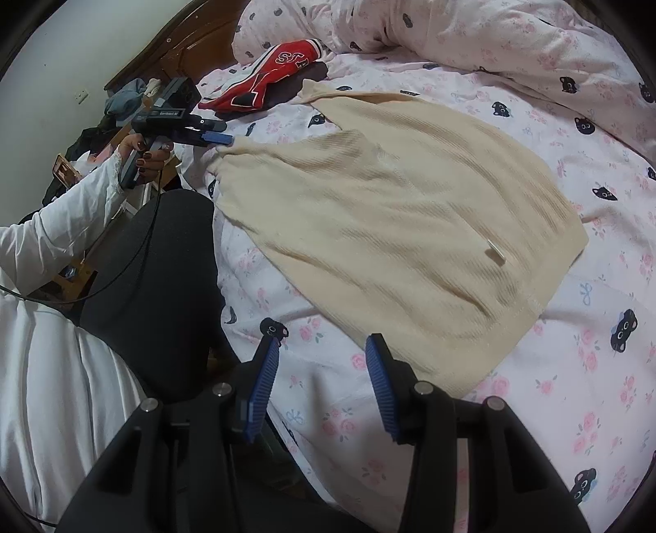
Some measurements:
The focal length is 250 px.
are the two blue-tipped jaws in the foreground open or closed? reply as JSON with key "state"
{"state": "open"}
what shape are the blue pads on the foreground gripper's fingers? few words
long, narrow strips
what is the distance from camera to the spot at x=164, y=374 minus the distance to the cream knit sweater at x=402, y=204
Just about 0.081 m.
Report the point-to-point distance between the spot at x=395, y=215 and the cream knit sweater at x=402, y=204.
It's about 0.011 m.
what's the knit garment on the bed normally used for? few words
wearing to keep warm
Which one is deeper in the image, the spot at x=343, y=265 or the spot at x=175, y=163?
Looks like the spot at x=175, y=163.
